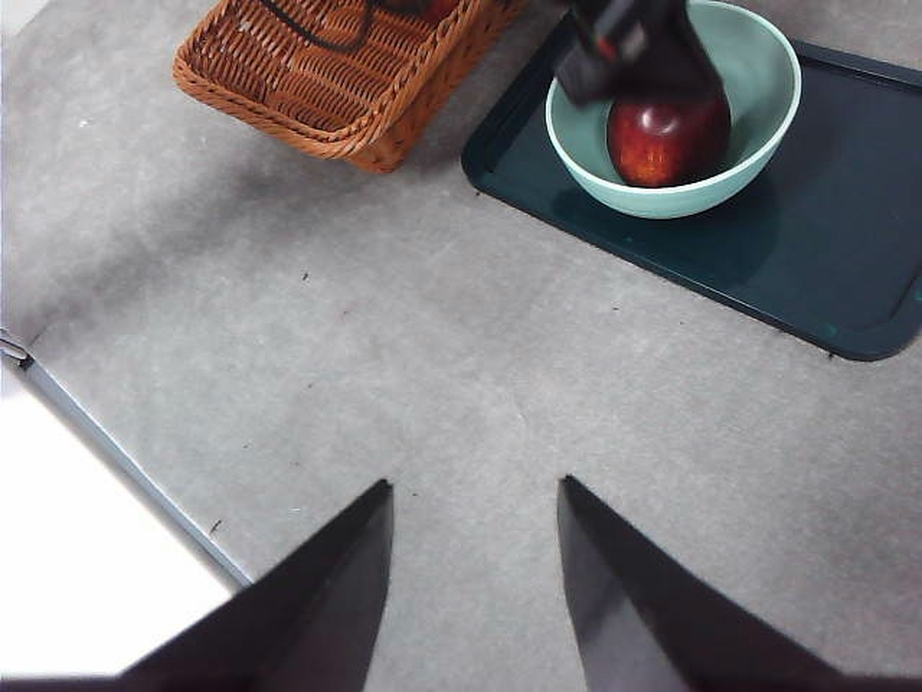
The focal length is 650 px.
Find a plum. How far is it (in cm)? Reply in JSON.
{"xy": [666, 137], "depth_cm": 31.5}
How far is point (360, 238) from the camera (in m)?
0.415
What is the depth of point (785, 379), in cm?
30.7
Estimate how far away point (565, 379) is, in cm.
33.7
